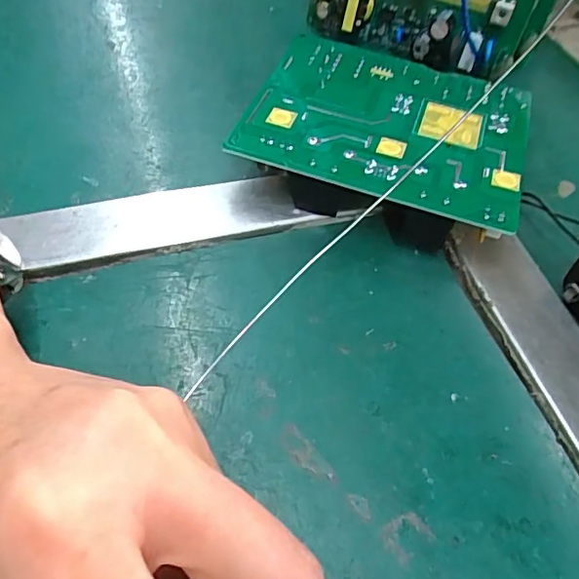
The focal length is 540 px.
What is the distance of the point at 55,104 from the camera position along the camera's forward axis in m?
0.291

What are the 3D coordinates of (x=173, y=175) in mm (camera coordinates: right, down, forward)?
(-56, -55, 264)

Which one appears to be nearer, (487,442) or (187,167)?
(487,442)

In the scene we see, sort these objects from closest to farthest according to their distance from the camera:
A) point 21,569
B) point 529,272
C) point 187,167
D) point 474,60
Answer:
point 21,569, point 529,272, point 187,167, point 474,60

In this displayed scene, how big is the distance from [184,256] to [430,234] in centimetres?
11.3

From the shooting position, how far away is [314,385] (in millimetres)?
209

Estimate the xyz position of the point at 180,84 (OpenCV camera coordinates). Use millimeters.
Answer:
(-62, -118, 312)

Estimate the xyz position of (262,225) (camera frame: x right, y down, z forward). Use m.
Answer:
(-0.012, -0.029, 0.248)

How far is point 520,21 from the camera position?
12.24 inches

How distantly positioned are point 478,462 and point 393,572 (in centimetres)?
5.1

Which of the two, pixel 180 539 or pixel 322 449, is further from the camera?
pixel 322 449

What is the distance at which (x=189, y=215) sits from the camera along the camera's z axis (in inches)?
9.62

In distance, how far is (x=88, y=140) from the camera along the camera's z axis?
0.903ft

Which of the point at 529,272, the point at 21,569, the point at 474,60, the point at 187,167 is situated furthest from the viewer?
the point at 474,60

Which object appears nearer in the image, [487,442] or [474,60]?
[487,442]

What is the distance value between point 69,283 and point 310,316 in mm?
102

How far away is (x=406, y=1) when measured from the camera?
328 mm

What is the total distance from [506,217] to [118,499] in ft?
0.617

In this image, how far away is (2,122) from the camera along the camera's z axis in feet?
0.922

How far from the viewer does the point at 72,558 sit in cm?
9.1

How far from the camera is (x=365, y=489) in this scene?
0.188 m

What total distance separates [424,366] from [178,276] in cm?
10.9

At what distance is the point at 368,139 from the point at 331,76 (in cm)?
5.5
